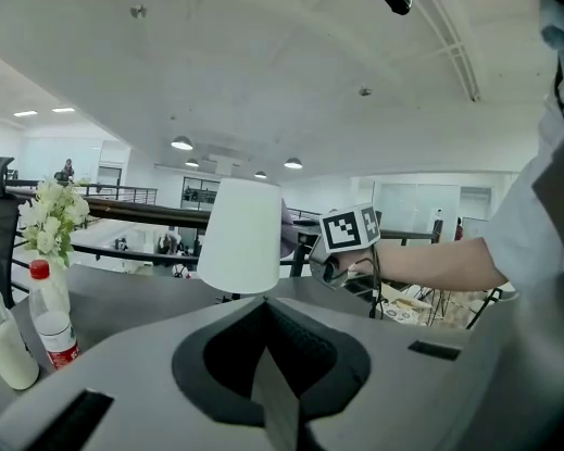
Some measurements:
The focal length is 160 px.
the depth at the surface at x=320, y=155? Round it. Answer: 457 centimeters
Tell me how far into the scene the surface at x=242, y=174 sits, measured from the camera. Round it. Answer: 670 centimeters
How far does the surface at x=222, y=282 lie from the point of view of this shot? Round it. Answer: 23 centimeters
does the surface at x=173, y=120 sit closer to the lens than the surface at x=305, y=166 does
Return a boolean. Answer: True
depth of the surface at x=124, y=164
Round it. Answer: 328 centimeters
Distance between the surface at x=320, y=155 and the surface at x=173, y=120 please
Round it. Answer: 431 centimeters
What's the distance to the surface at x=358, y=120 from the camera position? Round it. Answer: 335 centimeters
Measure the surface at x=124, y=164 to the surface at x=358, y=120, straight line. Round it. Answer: 644 centimeters
